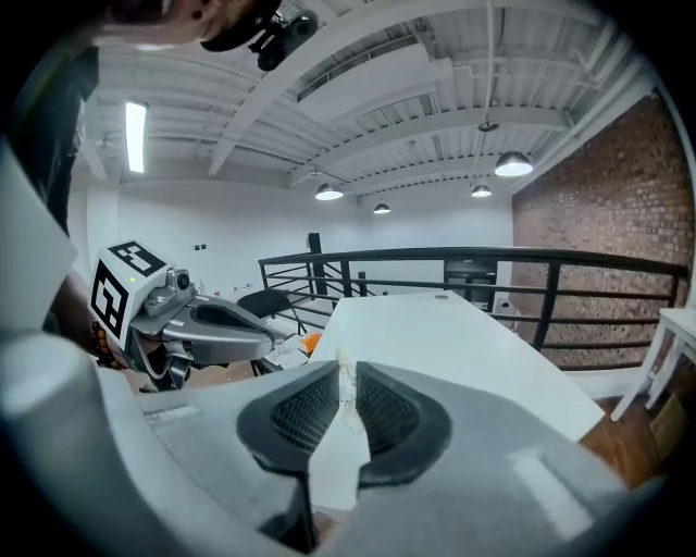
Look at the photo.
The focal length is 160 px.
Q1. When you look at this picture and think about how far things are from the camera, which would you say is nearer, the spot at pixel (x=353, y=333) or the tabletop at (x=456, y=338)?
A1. The tabletop at (x=456, y=338).

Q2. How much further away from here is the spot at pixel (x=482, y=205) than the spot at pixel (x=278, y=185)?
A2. 0.81 m.

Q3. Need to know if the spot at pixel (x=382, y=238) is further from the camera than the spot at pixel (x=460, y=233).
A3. Yes.

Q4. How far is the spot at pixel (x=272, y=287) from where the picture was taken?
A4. 2.17 m.

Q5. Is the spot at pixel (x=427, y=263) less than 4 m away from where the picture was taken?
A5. No.

